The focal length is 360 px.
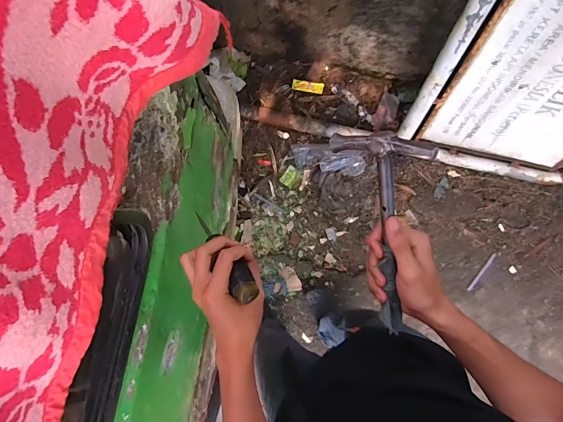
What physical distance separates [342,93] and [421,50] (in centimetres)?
31.5

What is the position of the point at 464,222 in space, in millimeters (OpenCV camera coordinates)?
(703, 45, 1349)

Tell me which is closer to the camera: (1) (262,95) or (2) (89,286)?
(2) (89,286)

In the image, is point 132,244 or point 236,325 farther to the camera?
point 132,244

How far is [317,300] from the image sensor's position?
50.87 inches

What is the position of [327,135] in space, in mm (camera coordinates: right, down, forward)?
(176, -289, 1365)

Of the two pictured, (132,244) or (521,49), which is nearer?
(132,244)

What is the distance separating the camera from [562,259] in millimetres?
1311

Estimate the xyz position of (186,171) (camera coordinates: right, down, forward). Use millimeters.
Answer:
(-144, -61, 550)

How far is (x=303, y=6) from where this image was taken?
1.15m

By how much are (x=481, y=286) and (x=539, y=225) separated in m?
0.32

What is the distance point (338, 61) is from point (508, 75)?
1.955 ft

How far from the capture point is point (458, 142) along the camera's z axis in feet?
4.17

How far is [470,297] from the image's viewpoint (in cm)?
131.1

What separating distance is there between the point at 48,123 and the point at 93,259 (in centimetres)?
13.7

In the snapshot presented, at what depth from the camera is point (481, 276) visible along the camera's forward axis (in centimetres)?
131.6

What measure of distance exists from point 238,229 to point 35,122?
1.15 metres

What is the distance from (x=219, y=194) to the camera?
72.0 centimetres

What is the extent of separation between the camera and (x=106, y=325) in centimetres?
44.7

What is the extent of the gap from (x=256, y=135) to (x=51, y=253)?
3.820 ft

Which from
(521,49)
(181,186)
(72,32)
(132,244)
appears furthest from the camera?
(521,49)

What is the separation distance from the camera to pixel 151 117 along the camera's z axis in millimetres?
430

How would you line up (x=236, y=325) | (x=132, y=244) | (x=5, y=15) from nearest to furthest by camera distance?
(x=5, y=15)
(x=236, y=325)
(x=132, y=244)
